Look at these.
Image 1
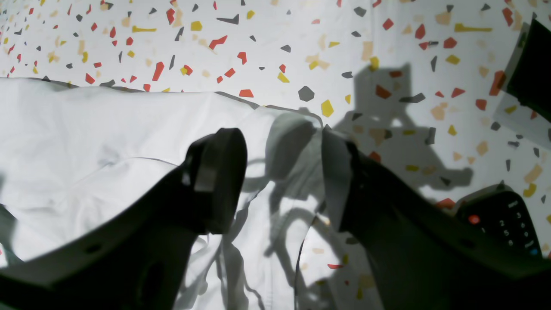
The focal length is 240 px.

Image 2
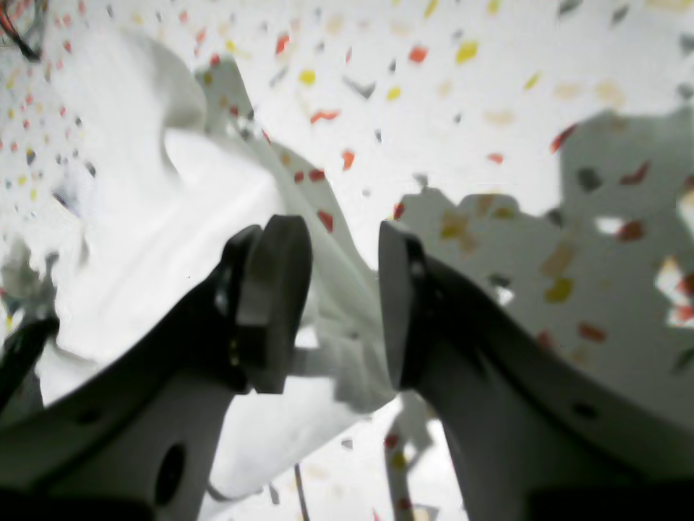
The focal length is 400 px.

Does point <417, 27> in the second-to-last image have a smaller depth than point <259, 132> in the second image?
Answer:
yes
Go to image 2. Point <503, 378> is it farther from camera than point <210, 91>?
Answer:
no
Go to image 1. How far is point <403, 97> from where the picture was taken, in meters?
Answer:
0.186 meters
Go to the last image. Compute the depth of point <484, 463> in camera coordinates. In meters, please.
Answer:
0.070 meters
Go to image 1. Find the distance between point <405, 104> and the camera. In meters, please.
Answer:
0.185 meters
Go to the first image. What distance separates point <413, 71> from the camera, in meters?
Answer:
0.184 meters
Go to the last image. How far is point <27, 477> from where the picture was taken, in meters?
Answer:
0.043 meters
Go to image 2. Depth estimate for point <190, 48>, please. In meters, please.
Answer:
0.365 meters
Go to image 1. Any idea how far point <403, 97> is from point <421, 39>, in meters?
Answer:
0.047 meters
